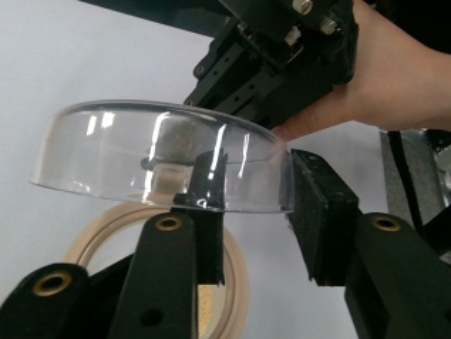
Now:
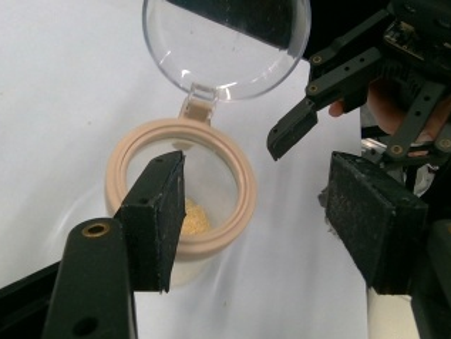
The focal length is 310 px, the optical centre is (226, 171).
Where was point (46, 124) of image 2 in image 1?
[18, 192]
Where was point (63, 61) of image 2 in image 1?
[34, 113]
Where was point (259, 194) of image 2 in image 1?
[266, 239]
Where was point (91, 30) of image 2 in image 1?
[64, 70]
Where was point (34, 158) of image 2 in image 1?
[7, 236]
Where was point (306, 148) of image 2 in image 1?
hidden
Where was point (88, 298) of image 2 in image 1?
on the gripper
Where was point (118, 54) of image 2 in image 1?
[95, 94]
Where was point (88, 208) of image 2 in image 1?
hidden
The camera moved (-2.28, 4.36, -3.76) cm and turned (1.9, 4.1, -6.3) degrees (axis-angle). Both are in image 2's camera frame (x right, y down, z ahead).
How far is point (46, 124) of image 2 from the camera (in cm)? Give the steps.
Same point in image 1: (18, 192)
Lens distortion: small
Corrected for the turn = (18, 192) rotated by (-1.9, -4.1, 6.3) degrees = (-18, 178)
Disparity in x = -18 − 46 = -64 px
Pixels from centre = -18 − 226 = -244 px
Depth = (focal length × move right − pixels from centre × move ahead) / disparity = (310 × (-2.28) − (-244) × (-3.76)) / (-64) = (-706.8 − 917.44) / (-64) = -1624.24 / (-64) = 25.4 cm
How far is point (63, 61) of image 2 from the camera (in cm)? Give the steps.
Same point in image 1: (34, 113)
Lens distortion: small
Corrected for the turn = (34, 113) rotated by (-1.9, -4.1, 6.3) degrees = (11, 98)
Disparity in x = 11 − 63 = -52 px
Pixels from centre = 11 − 226 = -215 px
Depth = (focal length × move right − pixels from centre × move ahead) / disparity = (310 × (-2.28) − (-215) × (-3.76)) / (-52) = (-706.8 − 808.4) / (-52) = -1515.2 / (-52) = 29.1 cm
